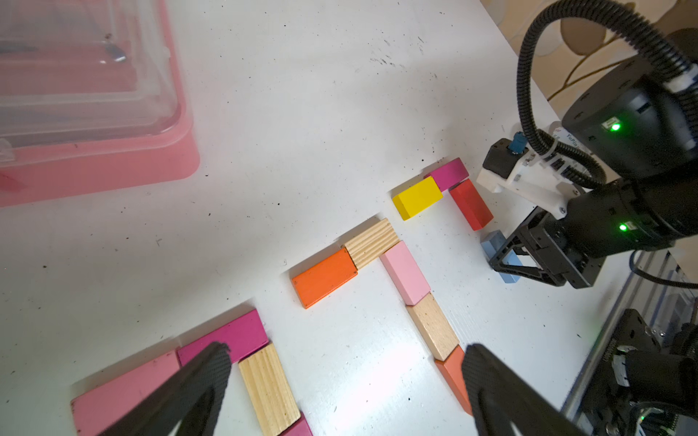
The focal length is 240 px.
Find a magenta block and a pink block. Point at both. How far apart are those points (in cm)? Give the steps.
Magenta block: at (243, 335), depth ≈ 19.8 cm
Pink block: at (398, 261), depth ≈ 26.1 cm
Gap across the image ≈ 14.6 cm
Depth gap = 26.1 − 19.8 = 6.3 cm
Straight-line distance = √(gap across the image² + depth gap²) = √(14.6² + 6.3²) = 15.9 cm
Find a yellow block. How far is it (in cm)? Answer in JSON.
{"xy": [418, 197], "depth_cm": 29.3}
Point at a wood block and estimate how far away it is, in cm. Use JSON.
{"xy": [275, 406], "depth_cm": 19.2}
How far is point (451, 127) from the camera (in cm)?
36.8
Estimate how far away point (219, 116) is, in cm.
25.6
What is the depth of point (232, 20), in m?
0.294
